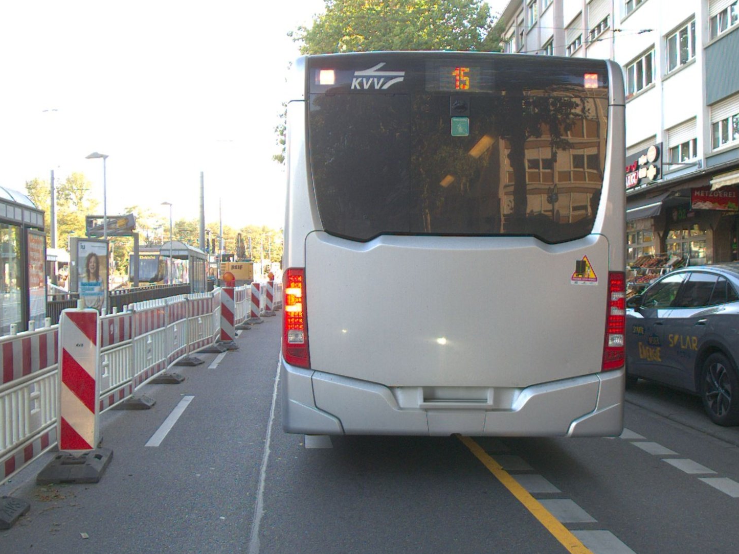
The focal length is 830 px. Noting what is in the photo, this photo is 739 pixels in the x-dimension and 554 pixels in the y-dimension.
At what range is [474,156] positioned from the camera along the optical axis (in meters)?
5.76

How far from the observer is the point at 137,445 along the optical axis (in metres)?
7.27

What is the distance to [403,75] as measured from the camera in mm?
5729

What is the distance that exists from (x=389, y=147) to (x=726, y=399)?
4883mm

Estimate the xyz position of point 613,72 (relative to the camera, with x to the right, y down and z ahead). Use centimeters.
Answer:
(173, -138, 582)

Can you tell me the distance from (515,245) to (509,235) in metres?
0.08

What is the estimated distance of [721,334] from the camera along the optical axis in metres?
8.39

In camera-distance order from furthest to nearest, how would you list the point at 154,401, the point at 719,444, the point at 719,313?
the point at 154,401, the point at 719,313, the point at 719,444

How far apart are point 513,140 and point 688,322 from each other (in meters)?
4.53

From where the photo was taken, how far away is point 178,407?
9307 millimetres

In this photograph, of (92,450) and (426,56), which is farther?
(92,450)

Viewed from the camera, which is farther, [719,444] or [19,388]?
[719,444]

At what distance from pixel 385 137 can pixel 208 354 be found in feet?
34.3

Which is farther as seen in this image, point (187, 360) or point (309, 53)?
point (187, 360)

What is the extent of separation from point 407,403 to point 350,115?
1961 millimetres

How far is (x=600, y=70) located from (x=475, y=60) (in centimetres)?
90

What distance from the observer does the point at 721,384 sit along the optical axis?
8439 mm

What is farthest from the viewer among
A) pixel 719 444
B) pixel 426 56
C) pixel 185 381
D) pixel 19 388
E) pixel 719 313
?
pixel 185 381

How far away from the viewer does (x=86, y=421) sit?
6.30m

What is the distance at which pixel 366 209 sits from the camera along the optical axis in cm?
579

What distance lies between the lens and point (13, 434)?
5823mm

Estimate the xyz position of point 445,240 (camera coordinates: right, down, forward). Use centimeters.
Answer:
(53, -24, 576)

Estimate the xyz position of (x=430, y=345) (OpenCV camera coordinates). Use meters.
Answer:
(0.43, 0.45, 5.79)
